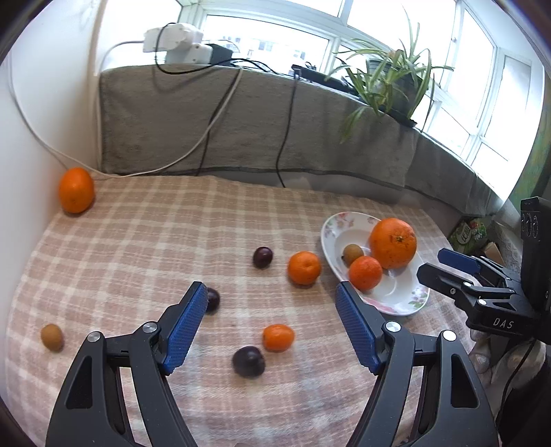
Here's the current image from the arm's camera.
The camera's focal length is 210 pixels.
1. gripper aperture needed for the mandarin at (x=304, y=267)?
It measures about 3.8 cm.
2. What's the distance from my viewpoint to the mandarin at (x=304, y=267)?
Looks like 21.7 cm.
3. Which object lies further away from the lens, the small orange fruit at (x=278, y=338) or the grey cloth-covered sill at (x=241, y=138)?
My answer is the grey cloth-covered sill.
